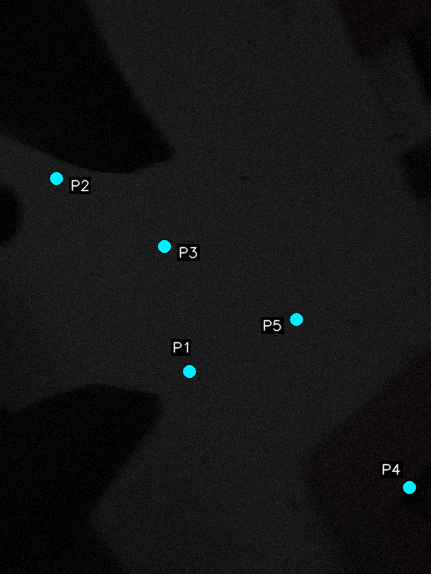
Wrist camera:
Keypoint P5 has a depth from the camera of 39.9 cm.
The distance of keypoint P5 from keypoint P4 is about 21.2 cm.
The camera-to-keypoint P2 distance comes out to 30.5 cm.
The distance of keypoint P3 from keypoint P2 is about 8.9 cm.
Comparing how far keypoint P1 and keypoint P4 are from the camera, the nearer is keypoint P1.
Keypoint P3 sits 34.1 cm from the camera.
